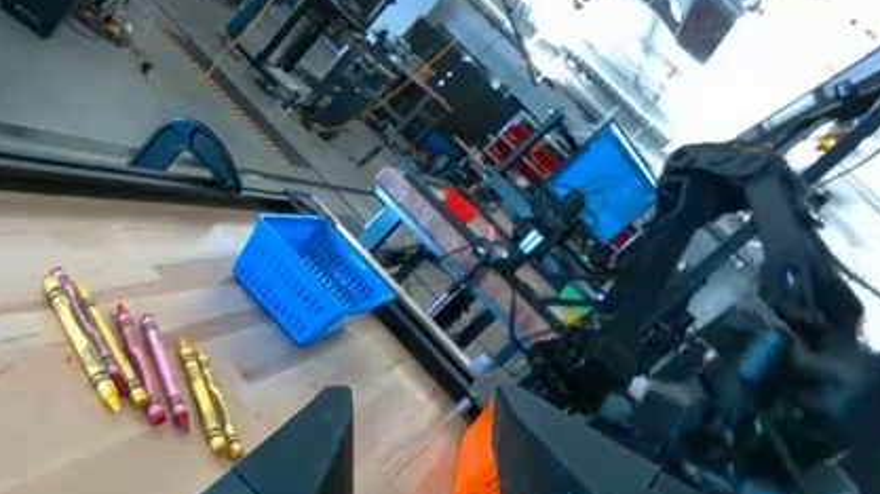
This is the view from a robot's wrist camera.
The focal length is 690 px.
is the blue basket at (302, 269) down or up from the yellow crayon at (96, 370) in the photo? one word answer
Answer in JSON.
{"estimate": "up"}
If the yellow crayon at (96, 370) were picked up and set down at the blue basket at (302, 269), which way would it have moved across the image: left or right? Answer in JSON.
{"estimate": "right"}
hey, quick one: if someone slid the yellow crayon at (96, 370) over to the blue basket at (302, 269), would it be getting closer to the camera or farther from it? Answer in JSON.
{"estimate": "farther"}
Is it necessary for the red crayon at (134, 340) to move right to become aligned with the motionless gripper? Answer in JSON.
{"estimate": true}
